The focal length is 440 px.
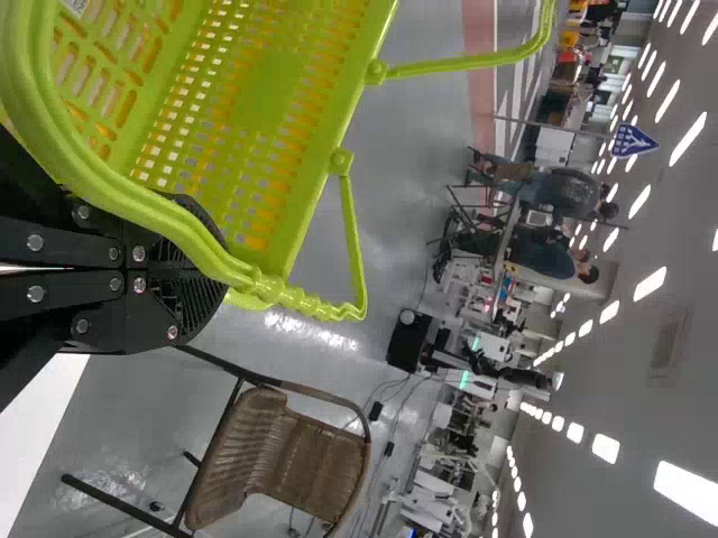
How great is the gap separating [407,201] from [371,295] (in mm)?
850

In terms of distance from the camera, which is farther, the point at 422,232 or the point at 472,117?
the point at 472,117

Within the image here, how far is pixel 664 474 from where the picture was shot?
12.752 ft

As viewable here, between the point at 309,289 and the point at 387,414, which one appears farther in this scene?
the point at 387,414

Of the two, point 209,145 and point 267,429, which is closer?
point 209,145

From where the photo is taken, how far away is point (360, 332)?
11.413ft

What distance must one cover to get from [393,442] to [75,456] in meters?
5.140

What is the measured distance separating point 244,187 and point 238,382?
115.2 cm

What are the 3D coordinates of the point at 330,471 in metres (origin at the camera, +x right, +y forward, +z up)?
(-0.125, 1.633, -0.763)

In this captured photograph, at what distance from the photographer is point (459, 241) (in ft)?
18.449

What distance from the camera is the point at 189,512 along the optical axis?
4.040 feet

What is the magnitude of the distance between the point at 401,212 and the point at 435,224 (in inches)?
49.02

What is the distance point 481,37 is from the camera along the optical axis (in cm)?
427.6

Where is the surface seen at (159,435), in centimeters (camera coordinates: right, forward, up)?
(-77.6, 166.9, -64.5)

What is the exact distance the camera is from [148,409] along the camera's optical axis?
5.171ft

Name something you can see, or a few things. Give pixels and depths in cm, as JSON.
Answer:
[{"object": "green basket", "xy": [270, 90], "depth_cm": 38.1}]

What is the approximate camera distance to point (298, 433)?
5.407 feet

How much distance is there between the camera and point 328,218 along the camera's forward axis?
244.3 centimetres
